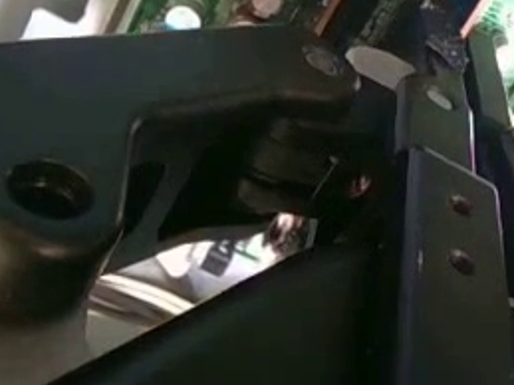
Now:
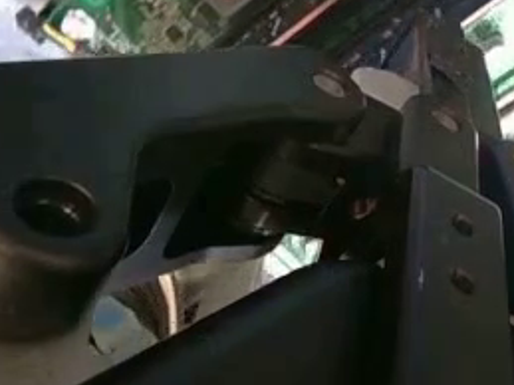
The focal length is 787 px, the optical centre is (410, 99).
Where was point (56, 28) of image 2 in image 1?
hidden
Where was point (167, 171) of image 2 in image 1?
on the gripper
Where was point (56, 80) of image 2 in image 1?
on the gripper
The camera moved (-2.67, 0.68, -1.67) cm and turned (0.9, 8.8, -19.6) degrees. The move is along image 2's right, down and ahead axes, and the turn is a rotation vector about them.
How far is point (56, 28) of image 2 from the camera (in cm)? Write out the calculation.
In image 1: hidden, so can't triangulate
Estimated depth ≈ 19.9 cm
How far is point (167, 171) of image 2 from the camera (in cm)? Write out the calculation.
In image 1: it moves with the camera, so can't triangulate
Estimated depth ≈ 9.1 cm
